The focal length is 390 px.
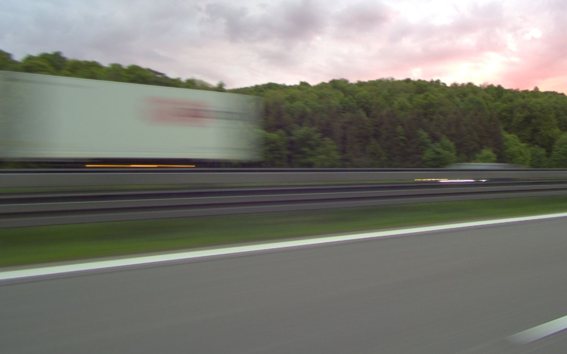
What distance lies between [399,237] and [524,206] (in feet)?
20.9

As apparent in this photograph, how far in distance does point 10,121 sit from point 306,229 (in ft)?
34.4

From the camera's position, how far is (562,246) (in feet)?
21.6

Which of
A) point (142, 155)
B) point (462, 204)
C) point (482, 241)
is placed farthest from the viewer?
point (142, 155)

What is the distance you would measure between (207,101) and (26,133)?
6.00 metres

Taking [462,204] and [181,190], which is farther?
[462,204]

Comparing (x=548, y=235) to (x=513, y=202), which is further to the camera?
(x=513, y=202)

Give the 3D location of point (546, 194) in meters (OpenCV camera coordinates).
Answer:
(8.07, 0.52, 11.62)

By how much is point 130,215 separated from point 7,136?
8.96 m

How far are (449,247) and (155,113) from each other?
11516 mm

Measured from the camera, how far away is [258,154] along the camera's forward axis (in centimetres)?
1661

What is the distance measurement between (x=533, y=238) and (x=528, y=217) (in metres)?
2.97

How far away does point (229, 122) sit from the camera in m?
15.9

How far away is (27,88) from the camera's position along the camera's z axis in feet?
41.5

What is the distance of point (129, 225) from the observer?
6.71 metres

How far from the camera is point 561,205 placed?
12.0m

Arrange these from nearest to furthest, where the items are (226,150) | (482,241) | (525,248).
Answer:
(525,248) < (482,241) < (226,150)

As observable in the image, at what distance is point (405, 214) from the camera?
30.6 ft

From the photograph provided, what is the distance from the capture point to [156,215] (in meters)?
6.45

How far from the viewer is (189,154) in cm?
1524

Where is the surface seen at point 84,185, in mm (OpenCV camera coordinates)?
(-3020, 114, 6107)

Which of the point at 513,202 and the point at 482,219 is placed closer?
the point at 482,219

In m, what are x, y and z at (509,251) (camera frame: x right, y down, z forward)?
(3.77, 1.19, 6.39)
